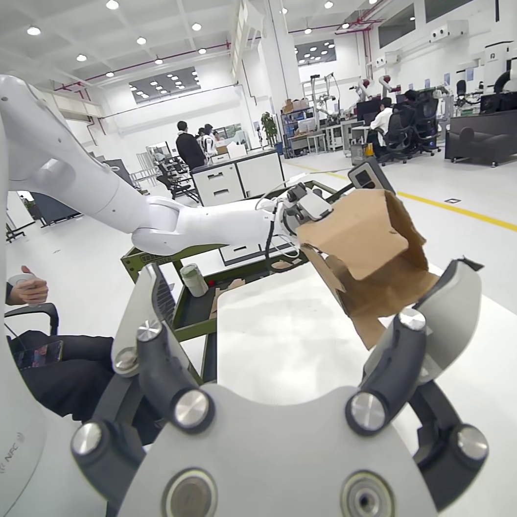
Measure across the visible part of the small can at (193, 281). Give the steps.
True size ≈ 15.1 cm
Edges: (186, 265), (201, 296)
Size in the image = √((201 − 186)² + (296 − 265)²) = 34 px
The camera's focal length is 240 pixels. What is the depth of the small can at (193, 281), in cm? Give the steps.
Depth = focal length × true size / size in the image = 240 × 15.1 / 34 = 106.6 cm
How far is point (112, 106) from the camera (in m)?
5.33
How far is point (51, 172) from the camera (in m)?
0.32
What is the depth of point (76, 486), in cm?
24.5
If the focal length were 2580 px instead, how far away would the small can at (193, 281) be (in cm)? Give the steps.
Depth = focal length × true size / size in the image = 2580 × 15.1 / 34 = 1145.8 cm
